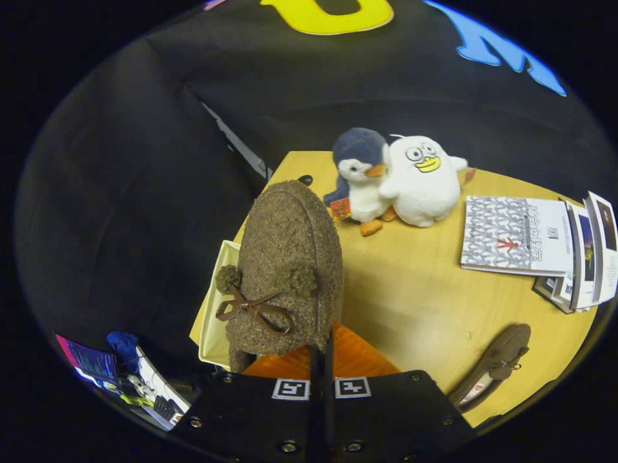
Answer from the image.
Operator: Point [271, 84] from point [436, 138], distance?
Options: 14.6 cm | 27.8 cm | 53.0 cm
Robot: 53.0 cm
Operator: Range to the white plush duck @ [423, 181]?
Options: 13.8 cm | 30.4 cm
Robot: 30.4 cm
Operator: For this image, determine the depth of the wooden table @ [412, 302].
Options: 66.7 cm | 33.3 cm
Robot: 33.3 cm
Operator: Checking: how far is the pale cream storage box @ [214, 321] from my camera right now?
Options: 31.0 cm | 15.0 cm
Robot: 31.0 cm
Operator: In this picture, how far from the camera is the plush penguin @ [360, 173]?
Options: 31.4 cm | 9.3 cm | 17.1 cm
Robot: 31.4 cm
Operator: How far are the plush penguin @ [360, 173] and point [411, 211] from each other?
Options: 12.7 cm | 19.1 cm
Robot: 12.7 cm
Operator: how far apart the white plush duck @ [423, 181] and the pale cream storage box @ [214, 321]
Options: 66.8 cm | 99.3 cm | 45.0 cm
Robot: 45.0 cm
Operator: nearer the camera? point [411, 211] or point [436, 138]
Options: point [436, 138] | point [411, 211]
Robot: point [411, 211]
